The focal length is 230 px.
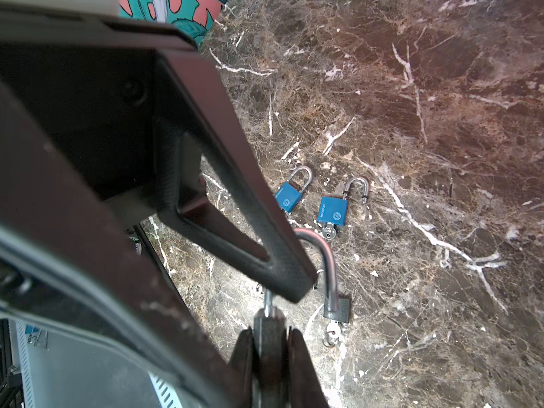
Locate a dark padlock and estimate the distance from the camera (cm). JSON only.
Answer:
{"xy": [268, 326], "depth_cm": 7.8}

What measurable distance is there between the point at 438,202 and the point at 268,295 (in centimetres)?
29.0

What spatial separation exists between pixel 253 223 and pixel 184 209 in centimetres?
4.2

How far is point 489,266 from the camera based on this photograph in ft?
0.820

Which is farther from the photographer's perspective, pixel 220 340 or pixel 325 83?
pixel 325 83

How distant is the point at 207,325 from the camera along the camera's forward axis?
0.377 metres

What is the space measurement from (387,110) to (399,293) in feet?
0.790

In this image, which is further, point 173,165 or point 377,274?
point 377,274

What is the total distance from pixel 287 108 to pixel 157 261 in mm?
384

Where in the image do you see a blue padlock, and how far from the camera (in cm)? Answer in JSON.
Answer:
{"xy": [288, 197], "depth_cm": 36.2}

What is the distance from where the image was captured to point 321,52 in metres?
0.426

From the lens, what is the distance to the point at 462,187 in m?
0.280

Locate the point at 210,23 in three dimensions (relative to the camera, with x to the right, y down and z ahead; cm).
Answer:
(-17.3, -47.2, 65.3)

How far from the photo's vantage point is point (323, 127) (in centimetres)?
38.3

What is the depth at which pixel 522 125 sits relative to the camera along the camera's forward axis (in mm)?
272

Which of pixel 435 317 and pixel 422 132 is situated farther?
pixel 422 132

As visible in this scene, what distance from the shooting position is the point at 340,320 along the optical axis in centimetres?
28.5

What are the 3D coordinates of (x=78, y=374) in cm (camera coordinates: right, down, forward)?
(-42.1, 34.5, 47.3)

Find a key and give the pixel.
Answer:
[328, 233]

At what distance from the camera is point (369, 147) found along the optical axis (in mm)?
342
